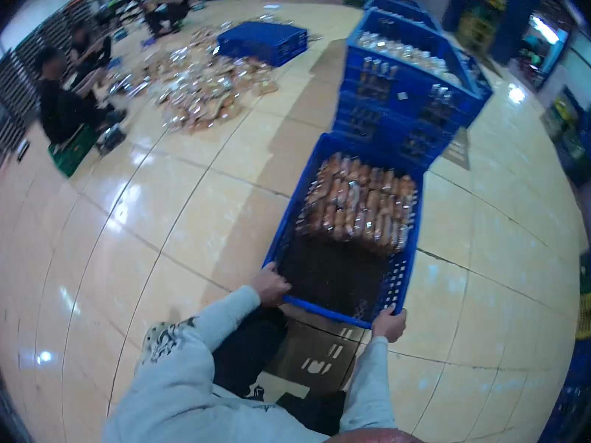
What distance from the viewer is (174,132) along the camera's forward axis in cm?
98.8

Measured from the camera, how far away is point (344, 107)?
63.9cm

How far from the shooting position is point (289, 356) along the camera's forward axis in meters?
0.65

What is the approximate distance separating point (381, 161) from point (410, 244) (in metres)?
0.31

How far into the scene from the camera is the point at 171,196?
0.87 meters

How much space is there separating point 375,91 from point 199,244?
79.6 centimetres

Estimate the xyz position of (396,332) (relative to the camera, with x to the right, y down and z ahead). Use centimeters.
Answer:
(25.3, 27.8, 48.0)

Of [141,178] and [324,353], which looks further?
[141,178]

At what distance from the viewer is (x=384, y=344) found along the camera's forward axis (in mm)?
444

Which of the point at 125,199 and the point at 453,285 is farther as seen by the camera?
the point at 125,199

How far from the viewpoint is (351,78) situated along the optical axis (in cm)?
55.0

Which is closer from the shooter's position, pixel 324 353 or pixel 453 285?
pixel 324 353

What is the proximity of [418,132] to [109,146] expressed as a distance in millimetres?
1616

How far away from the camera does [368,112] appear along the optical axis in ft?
2.06

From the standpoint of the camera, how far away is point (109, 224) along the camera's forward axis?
0.85 meters

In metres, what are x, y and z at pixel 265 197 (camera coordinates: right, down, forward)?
(-0.116, -0.093, 0.870)

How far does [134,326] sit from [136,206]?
542 millimetres

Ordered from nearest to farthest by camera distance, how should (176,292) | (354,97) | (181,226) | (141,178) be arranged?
(354,97) < (176,292) < (181,226) < (141,178)

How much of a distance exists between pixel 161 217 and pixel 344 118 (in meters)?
0.81

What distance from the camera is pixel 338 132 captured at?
2.371 ft

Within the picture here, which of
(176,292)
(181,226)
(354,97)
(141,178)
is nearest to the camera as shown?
(354,97)

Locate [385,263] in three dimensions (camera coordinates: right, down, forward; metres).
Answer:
(0.313, 0.145, 0.738)

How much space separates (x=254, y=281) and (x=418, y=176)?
665 millimetres
